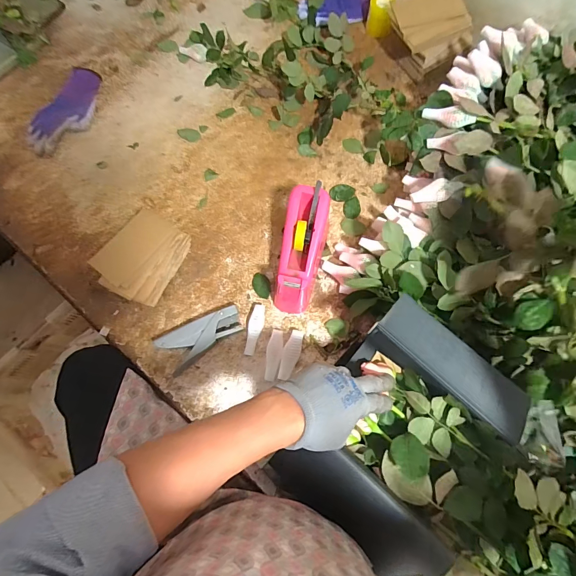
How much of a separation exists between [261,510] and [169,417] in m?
0.242

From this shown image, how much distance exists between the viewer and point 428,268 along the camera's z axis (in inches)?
21.97

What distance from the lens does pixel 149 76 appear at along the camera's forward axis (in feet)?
2.607

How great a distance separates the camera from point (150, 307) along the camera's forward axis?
0.624m

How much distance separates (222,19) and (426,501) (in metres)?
1.046

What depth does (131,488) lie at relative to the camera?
0.954ft

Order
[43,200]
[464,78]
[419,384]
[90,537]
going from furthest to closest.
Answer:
[43,200], [464,78], [419,384], [90,537]

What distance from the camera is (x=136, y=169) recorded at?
2.346 feet

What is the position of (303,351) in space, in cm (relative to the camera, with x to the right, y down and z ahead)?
(2.8, 11.2, 61.0)

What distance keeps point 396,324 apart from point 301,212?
249 millimetres

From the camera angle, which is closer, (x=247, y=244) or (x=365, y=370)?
(x=365, y=370)

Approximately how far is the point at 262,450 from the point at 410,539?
0.669ft

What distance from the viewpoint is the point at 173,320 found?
0.618m

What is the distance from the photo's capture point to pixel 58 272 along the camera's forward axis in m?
0.642

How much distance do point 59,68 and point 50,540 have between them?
3.136 ft

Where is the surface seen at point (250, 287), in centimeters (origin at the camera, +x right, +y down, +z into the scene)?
(-7.0, -0.1, 64.6)

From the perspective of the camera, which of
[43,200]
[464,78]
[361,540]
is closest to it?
[361,540]

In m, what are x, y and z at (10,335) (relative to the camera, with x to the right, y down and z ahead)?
(-1.168, 0.199, 1.455)

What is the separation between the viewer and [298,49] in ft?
2.608

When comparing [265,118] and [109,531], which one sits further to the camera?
[265,118]

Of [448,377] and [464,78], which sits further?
[464,78]

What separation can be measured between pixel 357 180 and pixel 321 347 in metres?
0.351

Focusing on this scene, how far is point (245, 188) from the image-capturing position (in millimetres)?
707
